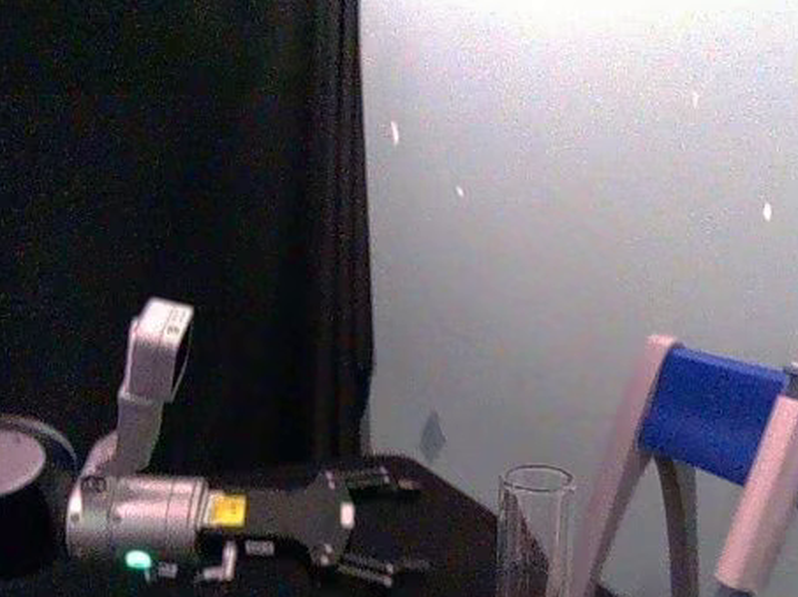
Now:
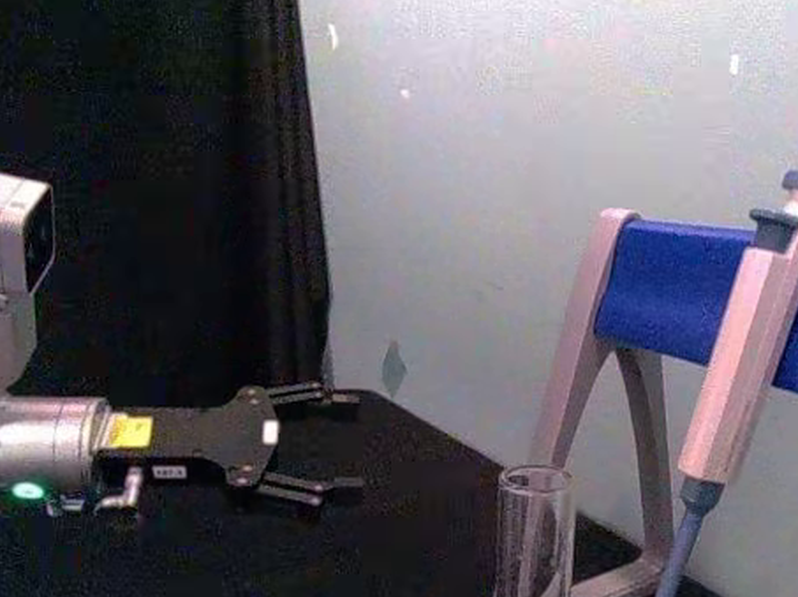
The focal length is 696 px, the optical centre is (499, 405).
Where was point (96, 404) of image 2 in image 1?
[200, 484]
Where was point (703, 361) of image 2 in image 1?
[738, 482]
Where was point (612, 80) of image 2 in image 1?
[656, 208]
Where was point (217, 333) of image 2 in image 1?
[265, 395]
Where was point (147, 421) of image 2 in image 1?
[241, 501]
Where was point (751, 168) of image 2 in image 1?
[779, 300]
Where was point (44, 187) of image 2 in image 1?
[190, 311]
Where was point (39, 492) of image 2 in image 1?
[147, 561]
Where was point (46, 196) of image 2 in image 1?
[190, 319]
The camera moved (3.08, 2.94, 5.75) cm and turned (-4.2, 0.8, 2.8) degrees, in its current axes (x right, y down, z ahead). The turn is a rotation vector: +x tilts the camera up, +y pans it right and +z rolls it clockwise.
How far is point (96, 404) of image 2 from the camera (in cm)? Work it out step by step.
Match in image 1: (200, 484)
Lens distortion: small
Without the rotation = (200, 484) rotated by (4.2, -0.8, -2.8) degrees = (193, 448)
Shift in x = 193 - 96 = 97 px
Pixels from centre = 193 - 499 = -306 px
Depth = (focal length * move right - pixels from centre * move ahead) / shift = (696 * 3.08 - (-306) * 5.75) / 97 = (2143.68 - (-1759.5)) / 97 = 3903.18 / 97 = 40.2 cm
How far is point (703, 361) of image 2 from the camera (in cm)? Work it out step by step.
Match in image 1: (738, 482)
Lens distortion: small
Without the rotation = (738, 482) rotated by (4.2, -0.8, -2.8) degrees = (728, 419)
Shift in y = 419 - 361 = 58 px
Pixels from centre = 419 - 405 = 14 px
Depth = (focal length * move down - pixels from centre * move ahead) / shift = (696 * 2.94 - 14 * 5.75) / 58 = (2046.24 - 80.5) / 58 = 1965.74 / 58 = 33.9 cm
